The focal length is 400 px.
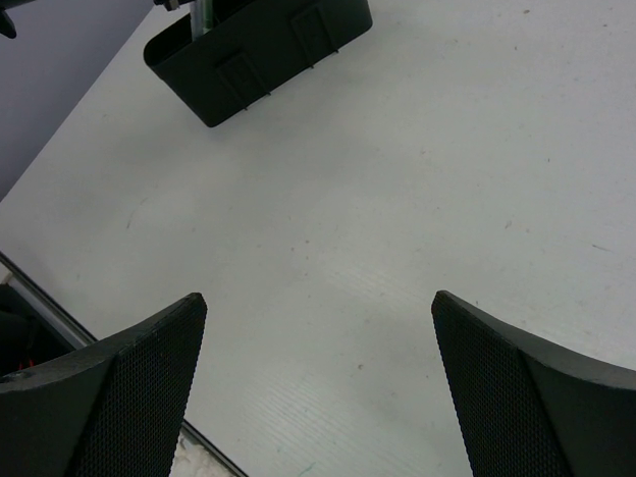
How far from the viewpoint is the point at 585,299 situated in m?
0.272

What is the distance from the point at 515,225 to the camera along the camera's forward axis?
310 millimetres

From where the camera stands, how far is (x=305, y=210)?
387 mm

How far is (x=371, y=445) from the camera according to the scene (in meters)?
0.282

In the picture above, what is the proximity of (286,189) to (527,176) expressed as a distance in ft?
0.715

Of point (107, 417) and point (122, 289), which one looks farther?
point (122, 289)

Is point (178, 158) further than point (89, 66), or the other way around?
point (89, 66)

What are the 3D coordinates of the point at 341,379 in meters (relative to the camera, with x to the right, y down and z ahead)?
(0.019, 0.110, 0.309)

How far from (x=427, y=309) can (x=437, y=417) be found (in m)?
0.077

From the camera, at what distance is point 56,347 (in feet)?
1.342

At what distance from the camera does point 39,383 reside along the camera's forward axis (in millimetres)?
69

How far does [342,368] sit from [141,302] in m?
0.229

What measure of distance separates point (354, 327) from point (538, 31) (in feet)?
1.077

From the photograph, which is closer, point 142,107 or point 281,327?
point 281,327

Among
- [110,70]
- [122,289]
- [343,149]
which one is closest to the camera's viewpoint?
[343,149]

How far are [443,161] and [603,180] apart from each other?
0.400 ft

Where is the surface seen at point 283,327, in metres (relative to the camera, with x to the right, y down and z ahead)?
(-0.029, 0.077, 0.345)

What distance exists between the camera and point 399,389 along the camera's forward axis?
0.291m

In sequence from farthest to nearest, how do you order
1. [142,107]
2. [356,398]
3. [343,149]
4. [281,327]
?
[142,107] > [343,149] > [281,327] > [356,398]

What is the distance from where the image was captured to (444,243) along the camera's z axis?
1.066 ft

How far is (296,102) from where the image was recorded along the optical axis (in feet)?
1.484

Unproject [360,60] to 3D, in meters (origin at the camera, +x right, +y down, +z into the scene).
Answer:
(0.047, -0.196, 0.444)

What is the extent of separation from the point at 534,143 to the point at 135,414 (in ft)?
1.147
